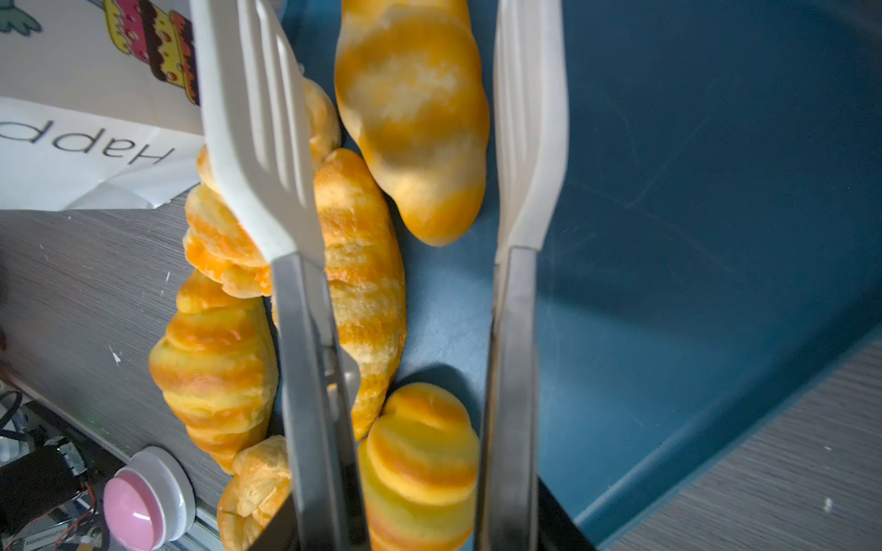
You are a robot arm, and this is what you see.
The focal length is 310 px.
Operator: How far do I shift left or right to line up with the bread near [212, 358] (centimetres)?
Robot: 11.7 centimetres to the left
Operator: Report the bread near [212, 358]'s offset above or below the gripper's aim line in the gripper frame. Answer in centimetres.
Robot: 3.1 centimetres down
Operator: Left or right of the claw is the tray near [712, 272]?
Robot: right
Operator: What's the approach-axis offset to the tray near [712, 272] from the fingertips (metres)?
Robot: approximately 0.046 metres
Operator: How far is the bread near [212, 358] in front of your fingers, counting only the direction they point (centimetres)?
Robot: approximately 7.9 centimetres
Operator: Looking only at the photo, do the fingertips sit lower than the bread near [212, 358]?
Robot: yes
